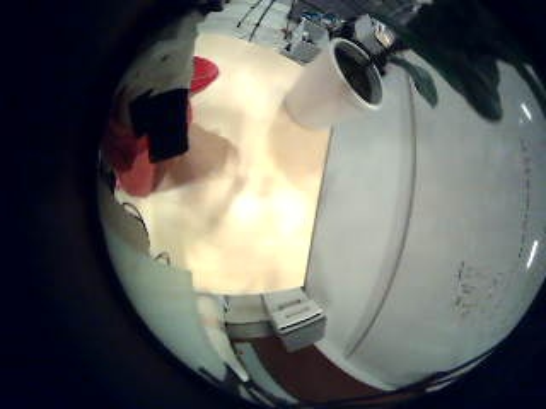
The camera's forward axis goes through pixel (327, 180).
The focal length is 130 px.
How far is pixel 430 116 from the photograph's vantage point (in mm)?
529

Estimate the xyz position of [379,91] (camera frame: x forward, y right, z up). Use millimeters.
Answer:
(276, 136, 231)

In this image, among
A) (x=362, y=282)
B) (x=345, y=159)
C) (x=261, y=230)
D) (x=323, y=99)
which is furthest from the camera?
(x=345, y=159)

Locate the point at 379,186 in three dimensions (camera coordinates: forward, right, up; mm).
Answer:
(724, 309, -39)

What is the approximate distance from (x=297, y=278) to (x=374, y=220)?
1.710 ft

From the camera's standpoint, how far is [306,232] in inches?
15.32

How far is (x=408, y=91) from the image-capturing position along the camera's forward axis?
639 millimetres

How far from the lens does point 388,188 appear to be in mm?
682

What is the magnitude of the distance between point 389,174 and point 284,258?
656 mm

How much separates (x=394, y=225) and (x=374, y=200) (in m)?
0.191

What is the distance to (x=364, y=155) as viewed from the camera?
0.846 meters

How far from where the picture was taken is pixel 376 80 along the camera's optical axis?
27.8 cm

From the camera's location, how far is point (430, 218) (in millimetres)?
479

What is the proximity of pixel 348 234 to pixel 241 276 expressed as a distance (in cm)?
69.3

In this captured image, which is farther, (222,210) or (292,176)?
(292,176)

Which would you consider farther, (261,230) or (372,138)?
(372,138)

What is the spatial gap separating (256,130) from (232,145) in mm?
72

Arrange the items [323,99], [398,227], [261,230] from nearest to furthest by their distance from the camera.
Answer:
[323,99], [261,230], [398,227]

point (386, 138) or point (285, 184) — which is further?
point (386, 138)

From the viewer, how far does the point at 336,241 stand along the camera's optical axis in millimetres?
890

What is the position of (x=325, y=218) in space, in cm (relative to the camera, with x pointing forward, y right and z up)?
(102.6, -1.9, -32.1)

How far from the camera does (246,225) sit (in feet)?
0.923

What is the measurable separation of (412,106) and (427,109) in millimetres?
104
